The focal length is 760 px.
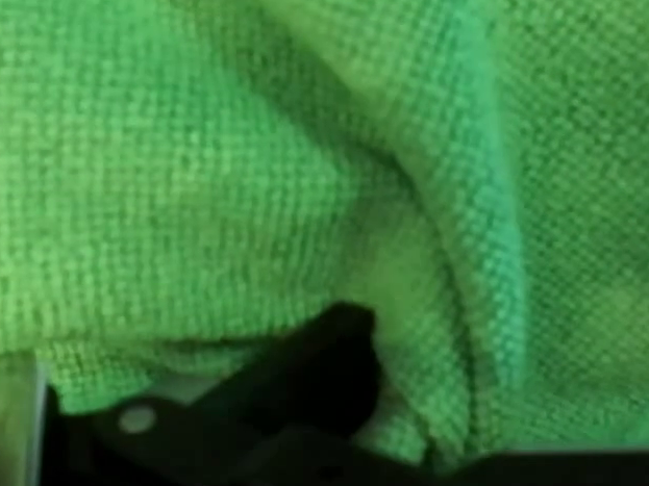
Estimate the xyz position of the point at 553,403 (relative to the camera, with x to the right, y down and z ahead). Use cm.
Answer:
(4.3, 3.0, 14.3)

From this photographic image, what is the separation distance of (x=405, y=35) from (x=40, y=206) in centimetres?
6.6

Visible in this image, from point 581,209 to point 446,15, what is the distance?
42 millimetres

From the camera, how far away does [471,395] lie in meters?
0.139

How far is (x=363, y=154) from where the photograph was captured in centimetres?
13.4

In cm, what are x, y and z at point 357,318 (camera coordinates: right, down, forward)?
(0.6, 1.3, 13.3)

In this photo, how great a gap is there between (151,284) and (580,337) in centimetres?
7.7

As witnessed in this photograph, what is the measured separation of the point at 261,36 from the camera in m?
0.128

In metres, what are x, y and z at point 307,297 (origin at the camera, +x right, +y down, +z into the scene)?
(-0.003, 0.010, 0.142)

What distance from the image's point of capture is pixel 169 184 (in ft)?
0.430

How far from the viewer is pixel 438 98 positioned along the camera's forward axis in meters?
0.119

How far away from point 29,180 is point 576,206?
0.303 feet

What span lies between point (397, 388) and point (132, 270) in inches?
1.99

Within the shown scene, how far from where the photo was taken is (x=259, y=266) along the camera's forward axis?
0.139 meters

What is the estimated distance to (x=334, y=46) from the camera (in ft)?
0.389

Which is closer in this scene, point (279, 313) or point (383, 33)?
point (383, 33)

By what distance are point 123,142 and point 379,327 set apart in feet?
0.176

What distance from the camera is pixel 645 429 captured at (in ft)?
0.471

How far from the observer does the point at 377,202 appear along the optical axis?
5.36 inches

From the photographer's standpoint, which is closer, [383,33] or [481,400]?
[383,33]
